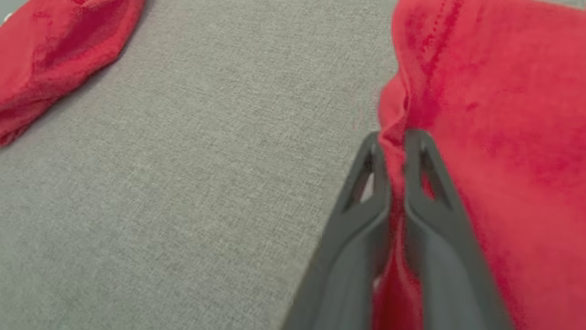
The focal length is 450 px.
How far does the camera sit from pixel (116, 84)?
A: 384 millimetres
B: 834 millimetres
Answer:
A: 384 millimetres
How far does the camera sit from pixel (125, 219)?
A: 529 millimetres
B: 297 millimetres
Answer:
B: 297 millimetres
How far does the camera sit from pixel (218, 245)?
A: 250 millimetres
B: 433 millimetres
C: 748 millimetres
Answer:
A: 250 millimetres
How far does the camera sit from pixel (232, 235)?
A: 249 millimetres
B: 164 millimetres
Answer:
A: 249 millimetres
